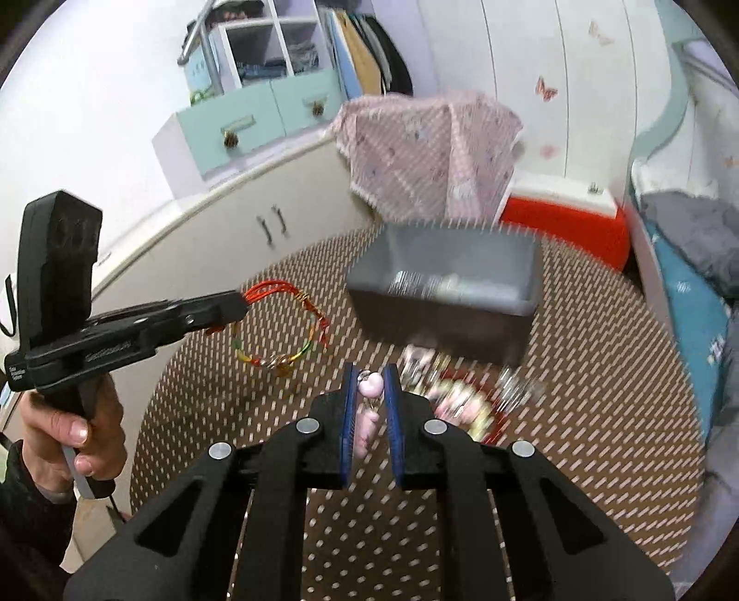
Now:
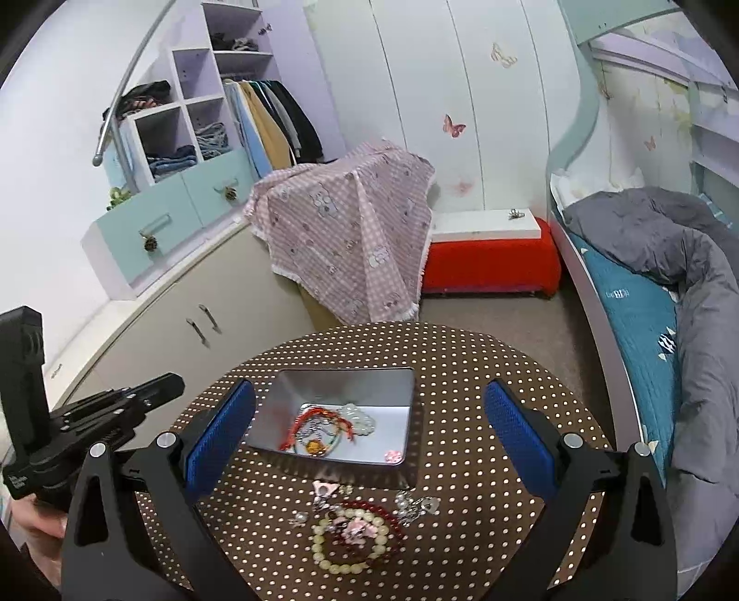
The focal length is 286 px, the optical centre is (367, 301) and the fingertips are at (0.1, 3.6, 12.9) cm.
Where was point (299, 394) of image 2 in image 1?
[401, 257]
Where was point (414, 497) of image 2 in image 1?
[519, 377]
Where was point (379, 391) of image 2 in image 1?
[491, 263]
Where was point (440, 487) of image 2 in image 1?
[545, 375]
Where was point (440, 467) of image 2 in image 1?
[545, 358]
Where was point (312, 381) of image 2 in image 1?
[418, 243]
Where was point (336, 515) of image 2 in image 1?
[430, 387]
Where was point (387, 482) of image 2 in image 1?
[492, 355]
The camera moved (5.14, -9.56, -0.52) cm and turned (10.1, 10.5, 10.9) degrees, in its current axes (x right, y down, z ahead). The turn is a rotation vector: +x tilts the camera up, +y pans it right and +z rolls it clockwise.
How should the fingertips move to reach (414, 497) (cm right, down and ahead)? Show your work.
Match in image 1: (519, 377)
Lens distortion: too large to triangulate
Depth by eye ≈ 20.2 cm
Right of the camera ≈ 4.1 cm
Down from the camera ≈ 16.9 cm
From the fingertips = (right, down, depth) − fingertips = (4.1, 16.9, 20.2) − (0.1, 3.6, 12.9) = (4.0, 13.3, 7.3) cm
Would closing now pinch that exact spot? no
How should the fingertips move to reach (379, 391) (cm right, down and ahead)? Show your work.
Match in image 1: (491, 263)
Lens distortion: too large to triangulate
Depth by eye ≈ 27.2 cm
Right of the camera ≈ 1.2 cm
Down from the camera ≈ 8.9 cm
From the fingertips = (right, down, depth) − fingertips = (1.2, 8.9, 27.2) − (0.1, 3.6, 12.9) = (1.1, 5.3, 14.3) cm
Would closing now pinch that exact spot? no
